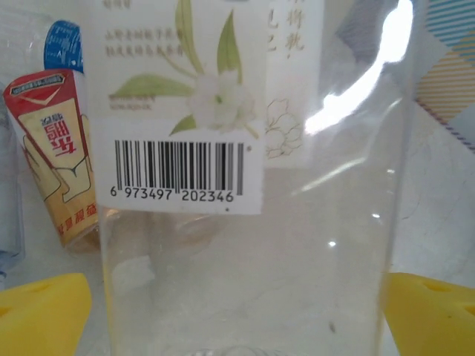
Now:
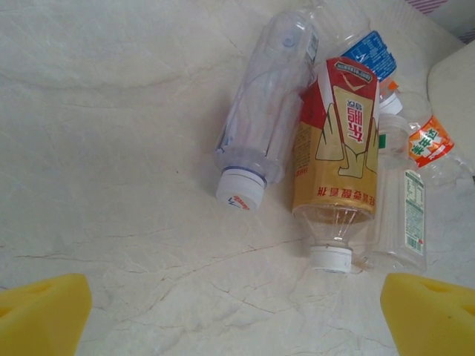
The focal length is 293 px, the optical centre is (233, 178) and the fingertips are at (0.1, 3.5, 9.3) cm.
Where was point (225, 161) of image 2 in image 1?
out of view
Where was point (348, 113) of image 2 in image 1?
[47, 132]
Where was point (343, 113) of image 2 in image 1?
[40, 137]
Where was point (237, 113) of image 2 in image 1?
out of view
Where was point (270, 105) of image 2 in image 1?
out of view
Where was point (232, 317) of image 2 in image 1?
out of view
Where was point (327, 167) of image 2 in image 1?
[53, 203]
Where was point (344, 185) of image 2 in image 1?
[76, 208]
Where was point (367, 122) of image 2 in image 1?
[76, 125]
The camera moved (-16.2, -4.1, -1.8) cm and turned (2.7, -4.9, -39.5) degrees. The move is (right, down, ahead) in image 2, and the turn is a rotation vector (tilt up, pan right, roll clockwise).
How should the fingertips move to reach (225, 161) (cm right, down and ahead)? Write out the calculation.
Same point in image 1: out of view, so can't triangulate
Depth by eye ~ 21.1 cm
Right of the camera = (x - centre x) * depth / focal length = (225 - 233) * 21.1 / 293 = -0.6 cm
Down from the camera = (y - centre y) * depth / focal length = (161 - 178) * 21.1 / 293 = -1.2 cm
Offset = (right, down, depth) - fingertips = (-0.6, -1.2, 21.1) - (0.1, 3.5, 9.3) = (-0.7, -4.7, 11.8) cm
Between the fingers? no
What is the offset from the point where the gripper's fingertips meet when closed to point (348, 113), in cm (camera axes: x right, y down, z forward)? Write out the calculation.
Same point in image 1: (47, 132)
Lens distortion: small
Without the rotation = (47, 132) rotated by (-2.7, 4.9, 39.5) degrees = (143, 53)
Shift in x = 143 - 348 = -205 px
Pixels from centre = 143 - 233 = -90 px
Depth = (focal length * move right - pixels from centre * move ahead) / shift = (293 * (-16.2) - (-90) * (-1.8)) / (-205) = (-4746.6 - 162) / (-205) = -4908.6 / (-205) = 23.9 cm
Right of the camera = (x - centre x) * depth / focal length = (348 - 233) * 23.9 / 293 = 9.4 cm
Down from the camera = (y - centre y) * depth / focal length = (113 - 178) * 23.9 / 293 = -5.3 cm
Offset = (right, down, depth) - fingertips = (9.4, -5.3, 23.9) - (0.1, 3.5, 9.3) = (9.3, -8.8, 14.6) cm
Between the fingers? no
